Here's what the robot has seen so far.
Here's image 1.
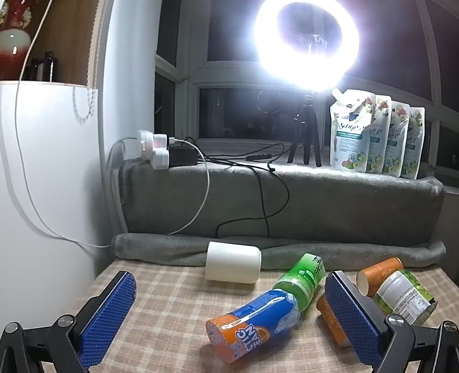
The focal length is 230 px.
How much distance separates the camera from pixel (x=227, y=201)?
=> Close to 45.8 cm.
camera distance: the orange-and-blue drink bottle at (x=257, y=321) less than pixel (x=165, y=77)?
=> yes
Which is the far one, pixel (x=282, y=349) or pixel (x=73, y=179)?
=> Pixel (x=73, y=179) is the more distant one.
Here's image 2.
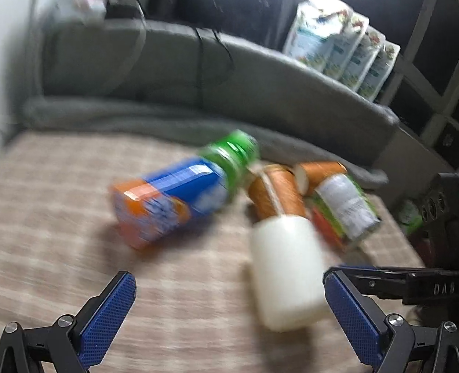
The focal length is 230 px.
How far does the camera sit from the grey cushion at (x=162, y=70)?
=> Around 34.2 cm.
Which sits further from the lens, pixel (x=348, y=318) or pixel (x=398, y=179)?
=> The more distant is pixel (x=398, y=179).
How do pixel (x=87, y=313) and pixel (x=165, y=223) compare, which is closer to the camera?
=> It looks like pixel (x=87, y=313) is nearer.
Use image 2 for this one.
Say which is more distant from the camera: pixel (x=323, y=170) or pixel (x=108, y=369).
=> It's pixel (x=323, y=170).
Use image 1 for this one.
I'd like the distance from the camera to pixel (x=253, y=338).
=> About 22.3 cm.
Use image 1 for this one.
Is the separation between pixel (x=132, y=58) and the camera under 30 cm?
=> no
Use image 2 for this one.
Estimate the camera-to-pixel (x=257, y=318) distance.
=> Its depth is about 18.8 cm.
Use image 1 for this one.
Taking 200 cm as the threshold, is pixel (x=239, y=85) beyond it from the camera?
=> no
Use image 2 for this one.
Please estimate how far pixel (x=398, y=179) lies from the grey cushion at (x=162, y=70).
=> Just about 72.1 cm.
